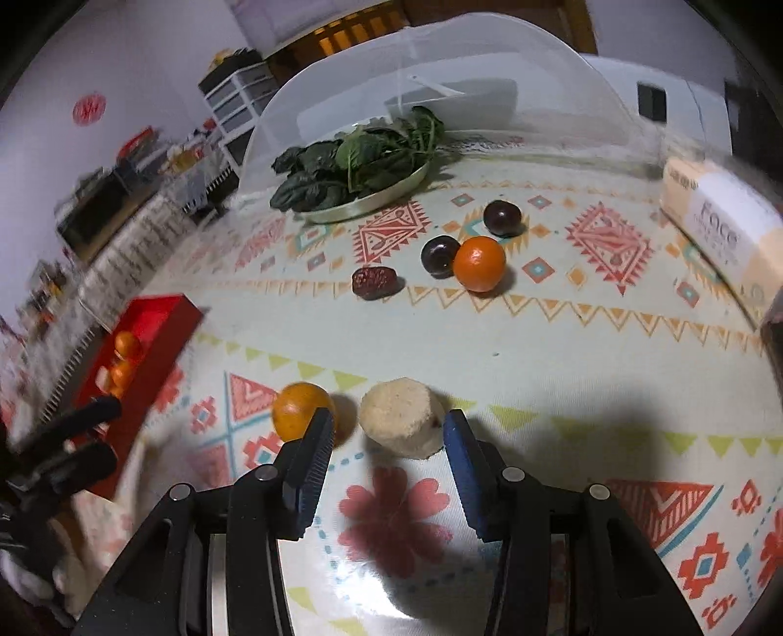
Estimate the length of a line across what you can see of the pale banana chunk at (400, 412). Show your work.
Actual size ~ 3.5 cm
Opposite edges: (398, 456), (403, 377)
Size in pixels = sqrt((403 - 398)**2 + (456 - 377)**2) = 79 px
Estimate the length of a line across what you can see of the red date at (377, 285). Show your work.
Actual size ~ 2.2 cm
Opposite edges: (377, 266), (378, 299)
Size in pixels = sqrt((378 - 377)**2 + (299 - 266)**2) = 33 px
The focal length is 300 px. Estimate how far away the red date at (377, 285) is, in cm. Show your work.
Depth = focal length * actual size / size in pixels = 300 * 2.2 / 33 = 20.0 cm
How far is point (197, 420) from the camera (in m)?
0.192
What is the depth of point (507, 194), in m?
0.232
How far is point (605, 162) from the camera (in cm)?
20.7
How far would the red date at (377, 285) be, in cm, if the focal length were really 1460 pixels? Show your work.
Depth = focal length * actual size / size in pixels = 1460 * 2.2 / 33 = 97.3 cm
